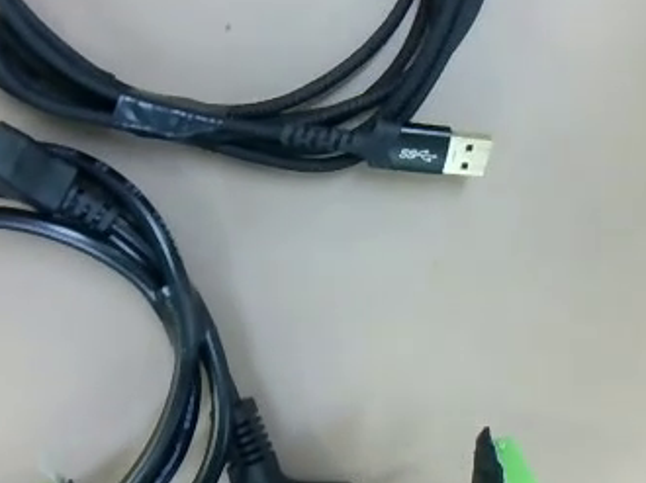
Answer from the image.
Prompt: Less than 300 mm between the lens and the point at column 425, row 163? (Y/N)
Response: Y

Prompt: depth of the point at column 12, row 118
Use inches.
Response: 8.2 in

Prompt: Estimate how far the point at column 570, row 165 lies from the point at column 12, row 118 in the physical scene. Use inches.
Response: 6.9 in

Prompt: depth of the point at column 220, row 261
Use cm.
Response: 21.5 cm

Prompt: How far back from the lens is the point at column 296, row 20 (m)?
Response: 0.206 m

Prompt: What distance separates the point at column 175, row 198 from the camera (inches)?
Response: 8.4 in

